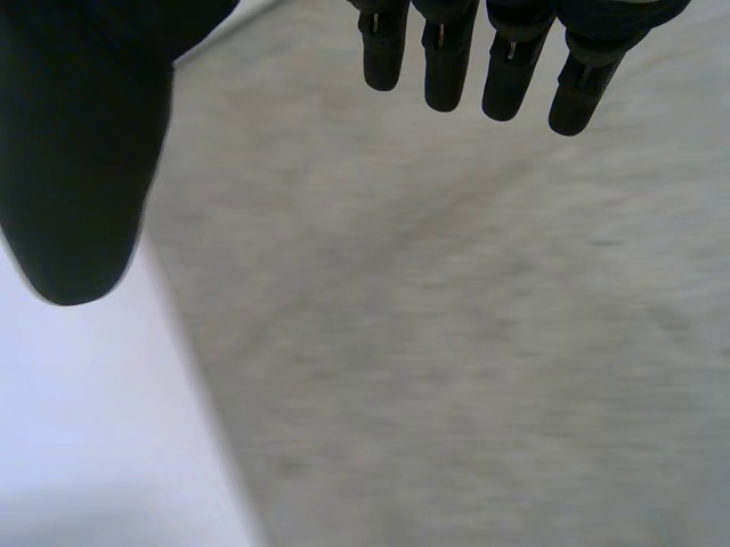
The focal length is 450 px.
[request] What is the direct line distance between pixel x=535, y=258 and pixel x=472, y=528? (in inches)
[reply] I'd say 13.3 inches.
[request] Kindly provide the distance between pixel x=602, y=201 and pixel x=692, y=124. (in inches)
[reply] ~6.8 inches
[request] So how far away from us is pixel x=472, y=528 in this picture? (in inches)
[reply] Estimated at 19.8 inches.
